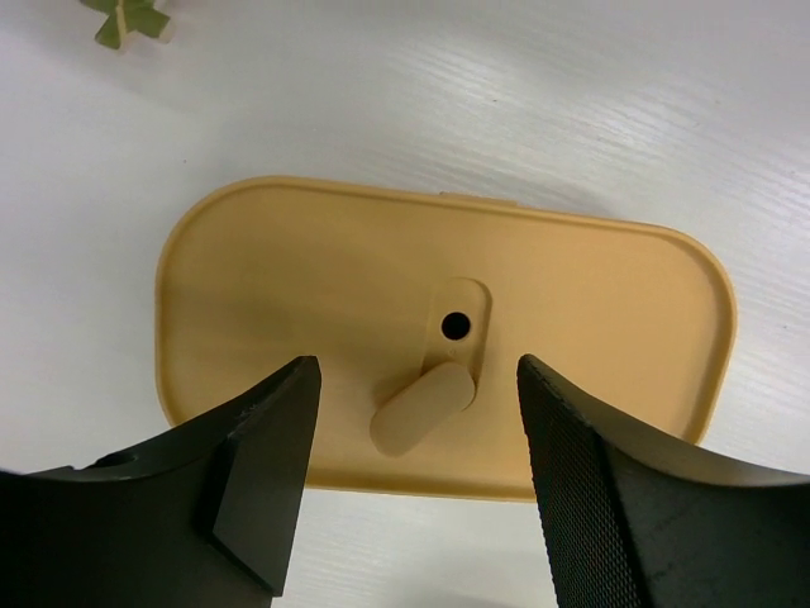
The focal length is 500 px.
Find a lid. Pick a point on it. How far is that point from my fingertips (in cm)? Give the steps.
Where the fingertips would meet: pixel (414, 368), depth ≈ 14.9 cm
Lid: pixel (395, 285), depth ≈ 15.4 cm
Ahead = object depth - fingertip depth = 15.4 - 14.9 = 0.5 cm
Right of the fingertips ≈ -0.6 cm
Down from the fingertips ≈ -2.5 cm
Distance = √(ahead² + right² + down²) = √(0.5² + (-0.6)² + (-2.5)²) = 2.6 cm
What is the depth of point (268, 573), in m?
0.104
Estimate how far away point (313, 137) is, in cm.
18.6
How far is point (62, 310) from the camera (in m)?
0.195
